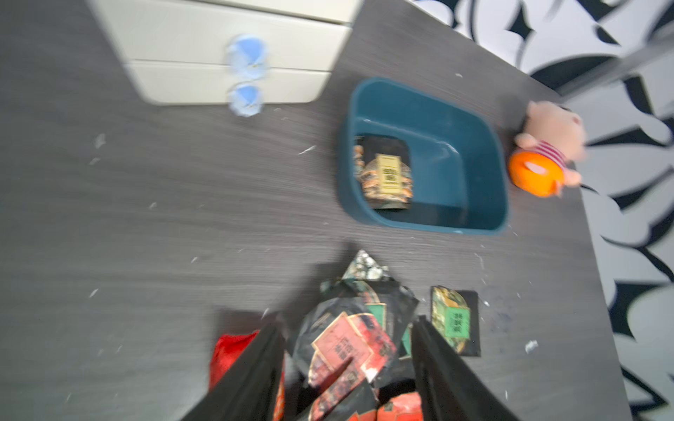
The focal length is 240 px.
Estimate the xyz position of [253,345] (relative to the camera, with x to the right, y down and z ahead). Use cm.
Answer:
(-2.9, 4.4, 7.9)

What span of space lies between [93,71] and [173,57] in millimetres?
96

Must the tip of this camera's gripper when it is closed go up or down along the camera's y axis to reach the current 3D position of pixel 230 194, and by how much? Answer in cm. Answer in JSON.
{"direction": "up", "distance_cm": 6.0}

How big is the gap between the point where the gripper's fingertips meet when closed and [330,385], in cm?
15.6

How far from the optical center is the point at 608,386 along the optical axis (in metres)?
0.439

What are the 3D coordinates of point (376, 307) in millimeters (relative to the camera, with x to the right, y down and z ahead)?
(36, 100, 243)

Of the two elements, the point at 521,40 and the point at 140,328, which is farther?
the point at 521,40

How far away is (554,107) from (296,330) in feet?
1.789

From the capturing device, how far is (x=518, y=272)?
1.326 feet

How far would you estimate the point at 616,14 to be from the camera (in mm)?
487

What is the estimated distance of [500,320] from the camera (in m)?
0.361

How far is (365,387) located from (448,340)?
0.485 ft

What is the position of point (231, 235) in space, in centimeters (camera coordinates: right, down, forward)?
(-10.8, 2.9, 23.1)

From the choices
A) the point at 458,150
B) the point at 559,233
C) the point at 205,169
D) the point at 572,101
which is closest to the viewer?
the point at 205,169

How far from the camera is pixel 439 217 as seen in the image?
0.349 meters

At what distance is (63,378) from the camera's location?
16.6 centimetres

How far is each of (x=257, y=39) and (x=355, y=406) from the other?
313 millimetres

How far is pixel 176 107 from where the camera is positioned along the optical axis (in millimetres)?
235

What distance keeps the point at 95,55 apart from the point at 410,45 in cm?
42.6

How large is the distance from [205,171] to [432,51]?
0.440m

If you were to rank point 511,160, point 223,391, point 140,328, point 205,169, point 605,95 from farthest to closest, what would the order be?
point 605,95
point 511,160
point 205,169
point 140,328
point 223,391

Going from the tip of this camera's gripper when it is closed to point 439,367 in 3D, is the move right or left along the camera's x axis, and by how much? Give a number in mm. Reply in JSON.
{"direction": "right", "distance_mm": 29}

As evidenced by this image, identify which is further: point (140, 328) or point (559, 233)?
point (559, 233)

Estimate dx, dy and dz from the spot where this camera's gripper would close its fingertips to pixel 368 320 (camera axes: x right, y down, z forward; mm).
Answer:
(26, 58, 139)

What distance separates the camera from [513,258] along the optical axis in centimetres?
40.8

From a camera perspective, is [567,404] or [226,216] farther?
[567,404]

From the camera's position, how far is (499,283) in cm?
37.8
